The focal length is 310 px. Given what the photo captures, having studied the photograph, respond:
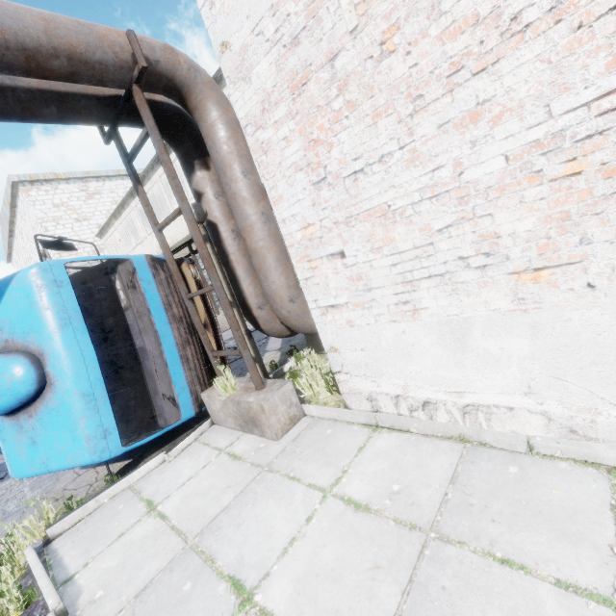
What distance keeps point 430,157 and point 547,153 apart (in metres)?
0.75

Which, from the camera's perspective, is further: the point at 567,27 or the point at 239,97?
the point at 239,97

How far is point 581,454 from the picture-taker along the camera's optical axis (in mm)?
2342

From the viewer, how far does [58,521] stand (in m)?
3.87

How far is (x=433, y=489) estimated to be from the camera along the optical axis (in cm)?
259

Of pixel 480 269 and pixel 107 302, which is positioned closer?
pixel 480 269

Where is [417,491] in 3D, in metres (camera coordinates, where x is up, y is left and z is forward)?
(-1.56, -0.93, 2.62)

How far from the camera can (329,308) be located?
12.2ft

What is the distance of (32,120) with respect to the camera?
3.73 metres

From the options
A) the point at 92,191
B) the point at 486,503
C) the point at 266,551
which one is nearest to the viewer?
the point at 486,503

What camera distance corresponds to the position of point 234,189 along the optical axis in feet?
14.8

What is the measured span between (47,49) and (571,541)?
5.88 m

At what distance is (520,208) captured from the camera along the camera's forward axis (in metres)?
2.20

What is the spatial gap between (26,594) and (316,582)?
2925 mm

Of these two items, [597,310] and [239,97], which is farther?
[239,97]

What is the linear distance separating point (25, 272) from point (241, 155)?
10.7 ft

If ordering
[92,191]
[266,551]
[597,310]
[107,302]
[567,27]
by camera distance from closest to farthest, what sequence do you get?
[567,27], [597,310], [266,551], [107,302], [92,191]

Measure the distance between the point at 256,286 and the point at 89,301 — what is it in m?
2.80

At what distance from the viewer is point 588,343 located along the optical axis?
7.33 ft

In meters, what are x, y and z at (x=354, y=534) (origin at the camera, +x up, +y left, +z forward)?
(-1.80, -0.37, 2.45)

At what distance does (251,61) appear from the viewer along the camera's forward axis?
3.16 metres

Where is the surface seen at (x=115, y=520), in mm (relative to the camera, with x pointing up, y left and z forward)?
(-2557, 2314, 3711)

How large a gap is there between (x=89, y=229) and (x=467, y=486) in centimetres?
2281
